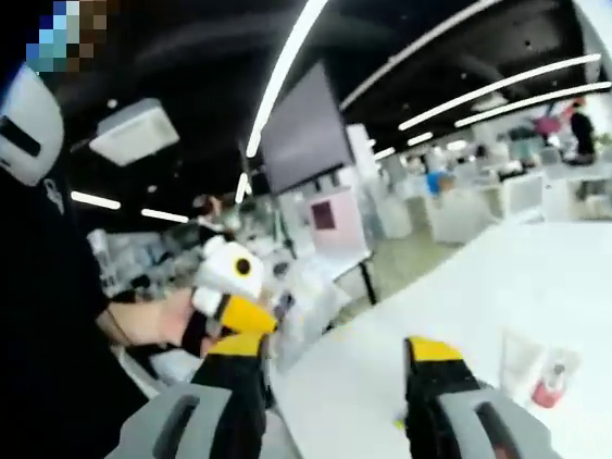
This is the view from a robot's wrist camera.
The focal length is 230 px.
Operator: Between point <453, 200> and point <220, 287>, which is further from where the shot was taken? Use a full sentence.
Robot: For point <220, 287> versus point <453, 200>, the deeper object is point <453, 200>.
Operator: How much distance separates the camera from point <284, 87>? Use a full sentence.
Robot: Measured from the camera, point <284, 87> is 8.9 feet away.
Operator: Which is farther out, point <496, 110> or point <487, 335>? Use a full sentence.
Robot: Looking at point <496, 110> and point <487, 335>, the one further back is point <496, 110>.
